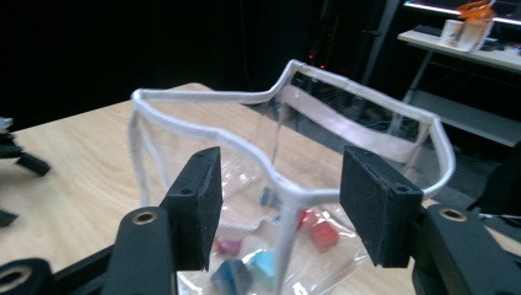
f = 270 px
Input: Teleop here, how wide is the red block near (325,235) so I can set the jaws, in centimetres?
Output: Somewhere near 4 cm.
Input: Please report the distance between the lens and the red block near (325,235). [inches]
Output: It's roughly 15 in from the lens.
